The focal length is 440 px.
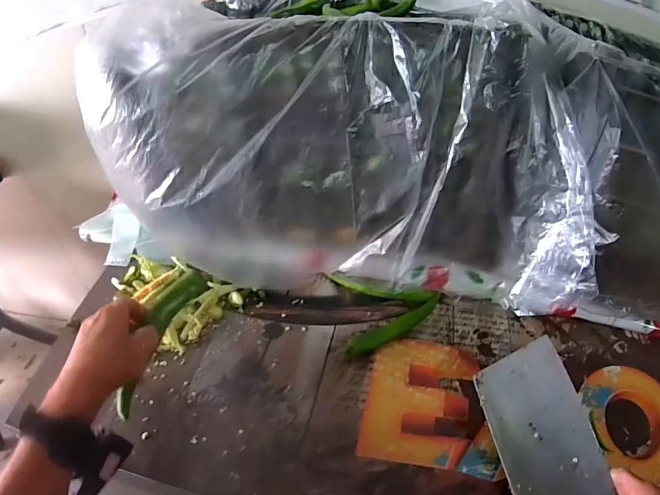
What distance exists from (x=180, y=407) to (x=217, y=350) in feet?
0.248

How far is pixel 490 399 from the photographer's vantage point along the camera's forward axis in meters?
0.350

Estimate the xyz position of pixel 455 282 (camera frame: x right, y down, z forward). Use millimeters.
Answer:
(140, 33, 473)

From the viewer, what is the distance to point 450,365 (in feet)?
1.380

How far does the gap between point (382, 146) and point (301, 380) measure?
0.235m

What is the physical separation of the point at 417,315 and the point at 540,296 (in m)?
0.137

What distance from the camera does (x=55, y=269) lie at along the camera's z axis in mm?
1311

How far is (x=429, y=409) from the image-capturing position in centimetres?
37.8

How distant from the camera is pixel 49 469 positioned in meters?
0.224

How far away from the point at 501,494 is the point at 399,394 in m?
0.137

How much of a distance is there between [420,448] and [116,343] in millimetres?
272

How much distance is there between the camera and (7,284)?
4.464 ft

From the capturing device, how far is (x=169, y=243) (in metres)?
0.516

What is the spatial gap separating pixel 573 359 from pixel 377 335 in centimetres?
22.5

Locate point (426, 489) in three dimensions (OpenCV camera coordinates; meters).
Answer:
(0.089, 0.193, 0.321)

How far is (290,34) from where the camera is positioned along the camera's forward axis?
376 mm

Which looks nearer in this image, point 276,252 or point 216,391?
point 216,391

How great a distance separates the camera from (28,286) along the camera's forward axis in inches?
53.23

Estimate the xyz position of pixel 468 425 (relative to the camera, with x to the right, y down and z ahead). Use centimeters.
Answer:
(13.4, 15.5, 36.8)
